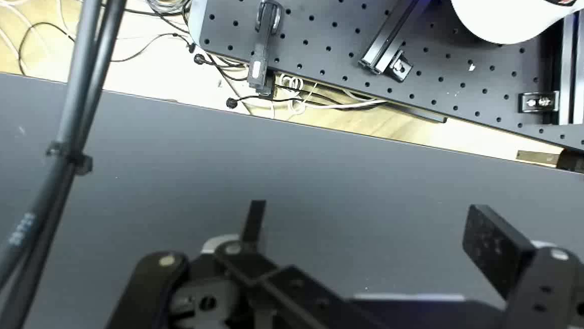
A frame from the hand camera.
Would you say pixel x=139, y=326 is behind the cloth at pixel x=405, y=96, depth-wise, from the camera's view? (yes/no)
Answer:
Cloth not found
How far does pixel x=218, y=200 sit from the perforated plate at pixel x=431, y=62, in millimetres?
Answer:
340
